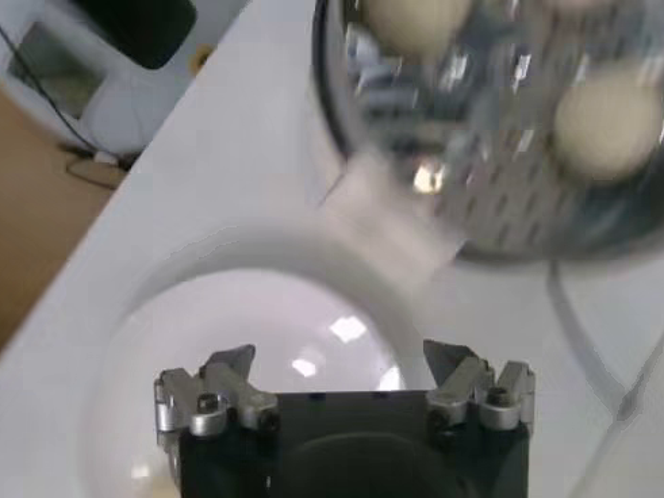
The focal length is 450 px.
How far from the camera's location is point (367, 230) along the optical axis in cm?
27.3

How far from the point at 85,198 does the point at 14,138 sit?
22.5 cm

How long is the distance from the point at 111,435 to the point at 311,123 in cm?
36.3

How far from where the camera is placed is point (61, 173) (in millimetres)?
1128

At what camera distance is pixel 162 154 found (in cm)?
44.0

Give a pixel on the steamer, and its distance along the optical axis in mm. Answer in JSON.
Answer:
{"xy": [542, 123], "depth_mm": 340}

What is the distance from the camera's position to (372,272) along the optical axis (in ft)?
1.549

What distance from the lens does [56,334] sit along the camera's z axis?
16.67 inches

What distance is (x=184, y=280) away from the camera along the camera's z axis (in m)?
0.443

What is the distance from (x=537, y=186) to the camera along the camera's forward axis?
340 millimetres

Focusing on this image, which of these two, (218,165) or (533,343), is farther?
(533,343)

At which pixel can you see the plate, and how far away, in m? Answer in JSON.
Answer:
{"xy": [287, 311], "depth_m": 0.443}

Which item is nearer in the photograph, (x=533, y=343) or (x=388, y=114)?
(x=388, y=114)

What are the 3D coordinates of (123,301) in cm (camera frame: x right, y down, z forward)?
(-20.5, 5.1, 43.4)

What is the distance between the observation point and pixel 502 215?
13.26 inches

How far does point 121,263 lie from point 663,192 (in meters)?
0.460

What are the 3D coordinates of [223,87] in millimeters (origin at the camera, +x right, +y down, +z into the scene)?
(-109, -163, 449)

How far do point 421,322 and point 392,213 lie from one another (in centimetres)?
24.1

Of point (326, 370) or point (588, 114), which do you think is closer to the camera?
point (588, 114)
